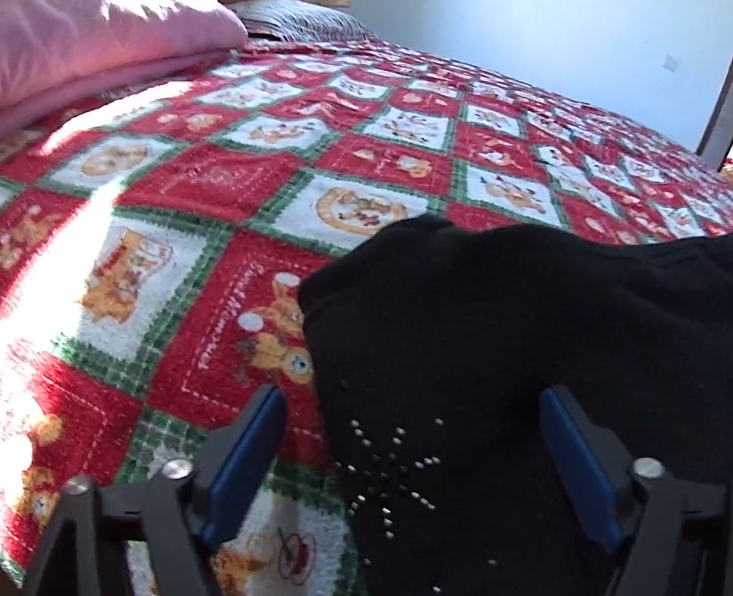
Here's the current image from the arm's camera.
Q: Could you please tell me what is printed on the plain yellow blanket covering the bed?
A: It's not plain yellow; it's a patterned red, white and green blanket with teddy bears.
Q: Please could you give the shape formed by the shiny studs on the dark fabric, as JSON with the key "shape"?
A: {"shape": "starburst"}
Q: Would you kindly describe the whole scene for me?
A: A bed with a patterned cover fills most of the view, and a dark garment decorated with shiny studs lies on it between two gripper fingers. Pink bedding and a grey patterned item sit at the far left. Sunlight falls across the left side, and a pale wall stands behind the bed.
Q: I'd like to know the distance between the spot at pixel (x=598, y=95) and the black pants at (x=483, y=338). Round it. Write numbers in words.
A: two hundred forty-eight centimetres
